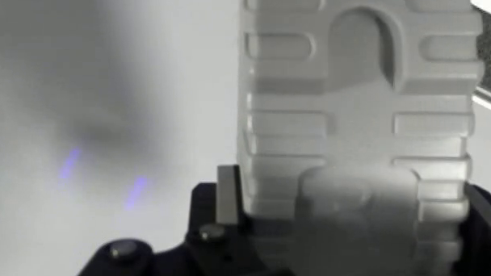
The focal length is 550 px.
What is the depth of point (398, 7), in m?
0.13
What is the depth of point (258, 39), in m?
0.13
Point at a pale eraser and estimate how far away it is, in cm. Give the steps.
Pixel: (358, 108)
Endpoints: (238, 135), (468, 137)
Apparent span = √((468 - 238)² + (137 - 135)²) = 230 px
Actual span ≈ 5.6 cm
Distance from the camera = focal length × actual span / apparent span = 550 × 5.6 / 230 = 13.4 cm
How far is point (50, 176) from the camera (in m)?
0.39
